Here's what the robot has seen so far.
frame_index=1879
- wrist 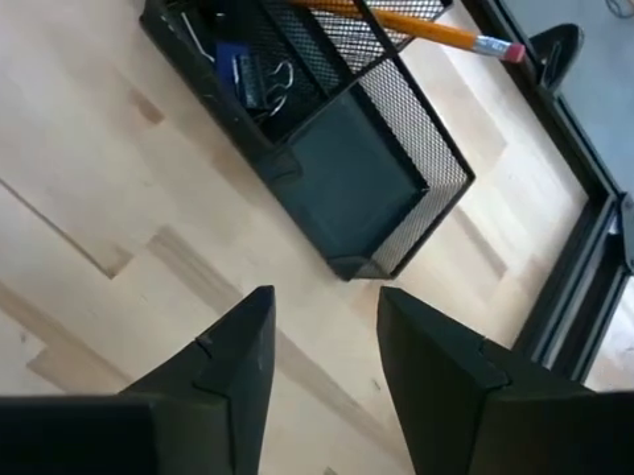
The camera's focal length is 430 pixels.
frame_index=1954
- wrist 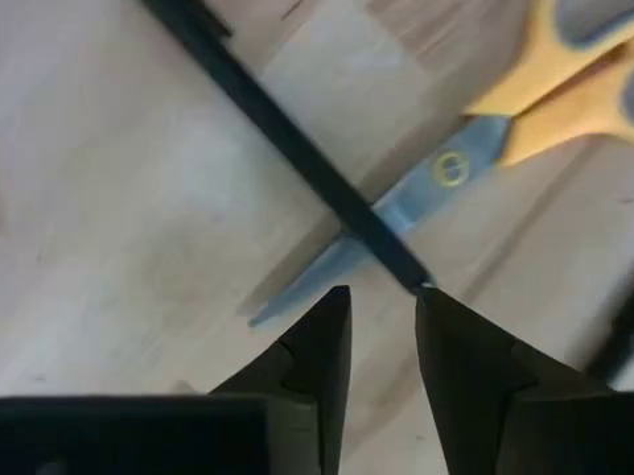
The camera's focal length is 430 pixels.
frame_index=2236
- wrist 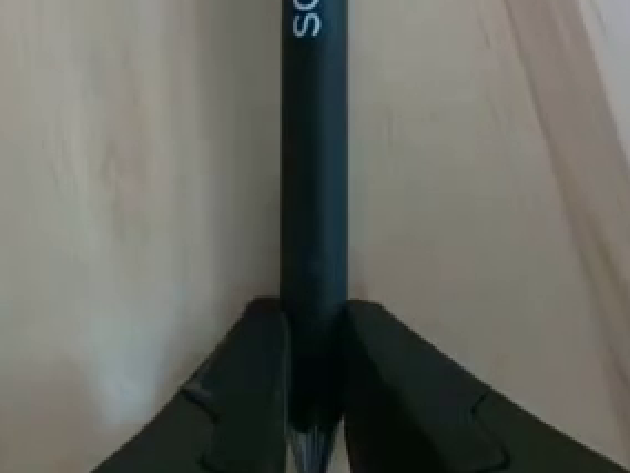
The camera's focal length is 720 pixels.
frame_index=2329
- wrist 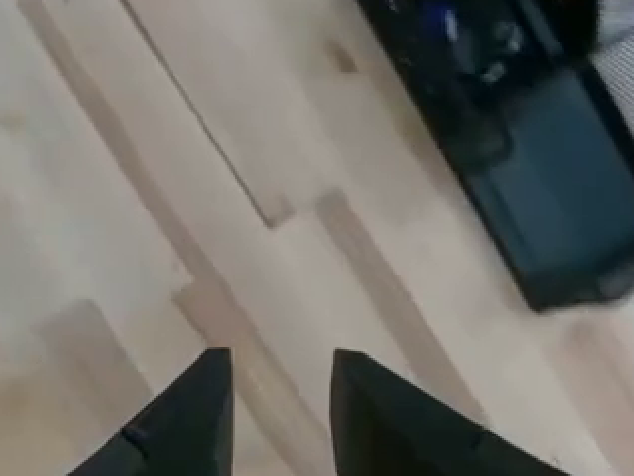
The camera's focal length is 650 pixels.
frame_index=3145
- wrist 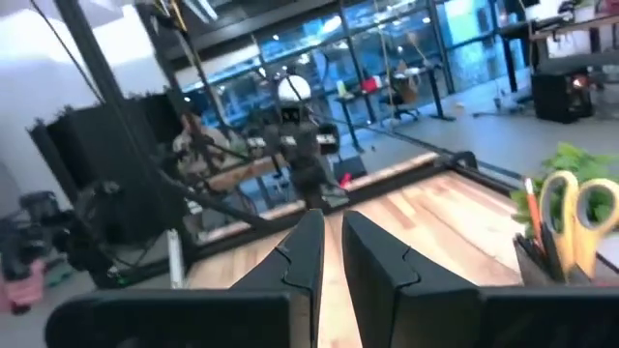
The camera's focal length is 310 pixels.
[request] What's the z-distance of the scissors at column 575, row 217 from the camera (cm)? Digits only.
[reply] 30.3
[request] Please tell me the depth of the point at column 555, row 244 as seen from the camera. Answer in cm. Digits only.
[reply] 31.8
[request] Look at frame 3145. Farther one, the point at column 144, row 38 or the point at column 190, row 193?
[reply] point at column 144, row 38
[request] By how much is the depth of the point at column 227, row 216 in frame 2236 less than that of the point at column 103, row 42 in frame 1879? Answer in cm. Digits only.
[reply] 12.5
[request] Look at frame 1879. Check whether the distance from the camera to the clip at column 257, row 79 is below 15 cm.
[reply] No.
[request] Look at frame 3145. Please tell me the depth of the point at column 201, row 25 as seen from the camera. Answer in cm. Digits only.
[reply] 415.4
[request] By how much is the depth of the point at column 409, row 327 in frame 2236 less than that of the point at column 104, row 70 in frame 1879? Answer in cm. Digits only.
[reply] 13.2
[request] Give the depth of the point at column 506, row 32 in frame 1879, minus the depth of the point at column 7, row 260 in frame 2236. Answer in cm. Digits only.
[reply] 27.7
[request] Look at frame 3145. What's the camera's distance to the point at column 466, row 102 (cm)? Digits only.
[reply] 453.5
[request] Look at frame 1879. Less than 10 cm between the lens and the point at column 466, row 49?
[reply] No.
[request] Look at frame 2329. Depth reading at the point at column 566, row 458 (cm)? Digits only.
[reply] 34.7
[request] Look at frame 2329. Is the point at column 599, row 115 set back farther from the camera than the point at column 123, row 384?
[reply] Yes.
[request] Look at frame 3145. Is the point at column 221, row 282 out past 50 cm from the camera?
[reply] Yes.
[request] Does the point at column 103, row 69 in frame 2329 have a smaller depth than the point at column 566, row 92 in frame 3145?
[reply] Yes.
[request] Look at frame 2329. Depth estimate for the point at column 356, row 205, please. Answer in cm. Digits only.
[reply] 33.1
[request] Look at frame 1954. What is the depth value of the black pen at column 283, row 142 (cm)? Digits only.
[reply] 12.5
